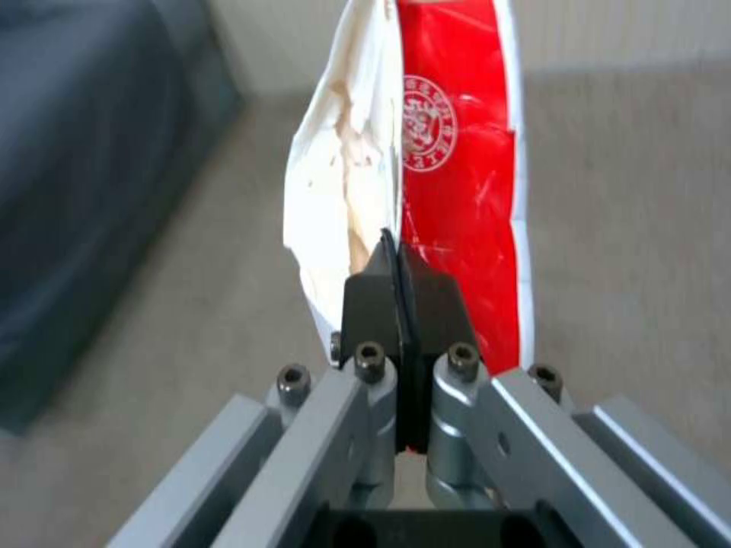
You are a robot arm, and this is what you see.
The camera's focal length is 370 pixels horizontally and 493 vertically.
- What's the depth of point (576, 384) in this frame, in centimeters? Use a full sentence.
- The z-distance from the camera to point (576, 384) is 44.3 cm.
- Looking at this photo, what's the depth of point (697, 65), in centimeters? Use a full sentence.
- Measured from the camera, point (697, 65) is 65.0 cm away.
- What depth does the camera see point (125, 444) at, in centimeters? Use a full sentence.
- The z-distance from the camera to point (125, 444) is 58.0 cm.
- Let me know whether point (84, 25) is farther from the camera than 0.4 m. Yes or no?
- Yes.
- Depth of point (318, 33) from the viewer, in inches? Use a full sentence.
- Measured from the camera, point (318, 33) is 33.7 in away.
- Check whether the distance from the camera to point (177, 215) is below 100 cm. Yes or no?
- Yes.
